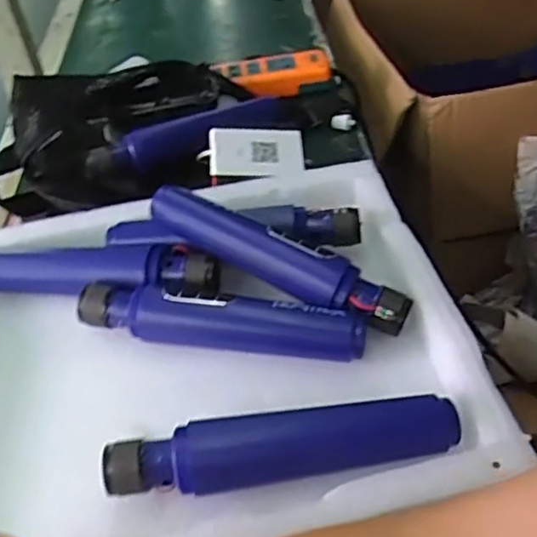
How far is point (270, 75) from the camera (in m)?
0.680
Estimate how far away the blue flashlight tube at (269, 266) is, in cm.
42.3
